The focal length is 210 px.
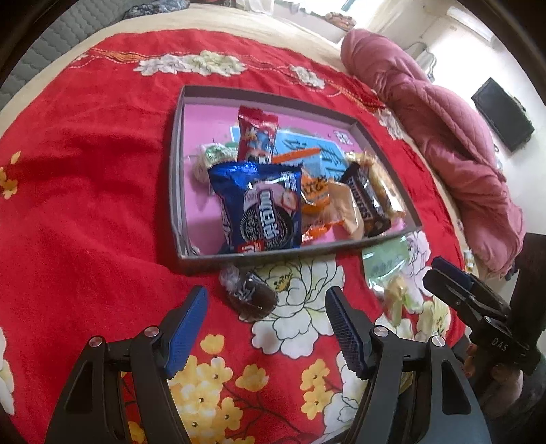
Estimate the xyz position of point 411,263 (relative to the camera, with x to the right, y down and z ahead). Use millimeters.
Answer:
(197, 40, 241)

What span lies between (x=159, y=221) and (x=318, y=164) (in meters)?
0.151

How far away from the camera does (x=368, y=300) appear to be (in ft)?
0.627

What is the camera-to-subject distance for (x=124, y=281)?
0.369ft

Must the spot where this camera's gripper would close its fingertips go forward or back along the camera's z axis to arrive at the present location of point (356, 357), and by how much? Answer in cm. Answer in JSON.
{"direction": "back", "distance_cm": 6.3}

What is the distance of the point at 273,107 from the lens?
26.9 centimetres

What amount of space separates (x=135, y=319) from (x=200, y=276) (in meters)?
0.056

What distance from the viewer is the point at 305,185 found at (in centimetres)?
17.6

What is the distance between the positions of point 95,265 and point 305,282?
0.164 meters

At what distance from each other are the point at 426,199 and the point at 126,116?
55.5 centimetres

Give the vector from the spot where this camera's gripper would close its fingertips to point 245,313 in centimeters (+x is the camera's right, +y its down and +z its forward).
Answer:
(-1.6, 2.2, 1.3)

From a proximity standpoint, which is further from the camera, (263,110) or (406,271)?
(263,110)

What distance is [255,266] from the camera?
6.22 inches

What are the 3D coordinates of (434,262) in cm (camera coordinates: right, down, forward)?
(19.0, 3.2, 18.5)

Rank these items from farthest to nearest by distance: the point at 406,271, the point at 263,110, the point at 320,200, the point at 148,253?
the point at 263,110
the point at 406,271
the point at 320,200
the point at 148,253

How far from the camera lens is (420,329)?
19.3 centimetres

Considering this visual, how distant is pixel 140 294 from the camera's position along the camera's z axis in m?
0.115

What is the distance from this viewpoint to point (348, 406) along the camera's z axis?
0.127 meters

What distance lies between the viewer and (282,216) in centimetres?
14.3

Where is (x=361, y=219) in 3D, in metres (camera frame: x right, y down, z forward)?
(0.098, -0.015, 0.208)

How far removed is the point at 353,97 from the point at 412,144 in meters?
0.285

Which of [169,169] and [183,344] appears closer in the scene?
[183,344]

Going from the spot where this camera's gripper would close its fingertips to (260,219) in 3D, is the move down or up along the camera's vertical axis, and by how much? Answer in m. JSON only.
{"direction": "up", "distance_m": 0.044}

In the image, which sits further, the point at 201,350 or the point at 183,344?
the point at 201,350

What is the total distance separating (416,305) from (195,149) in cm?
31.8

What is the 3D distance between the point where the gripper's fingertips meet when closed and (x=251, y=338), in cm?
4.4

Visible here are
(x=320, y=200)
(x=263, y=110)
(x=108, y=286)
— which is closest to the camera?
(x=108, y=286)
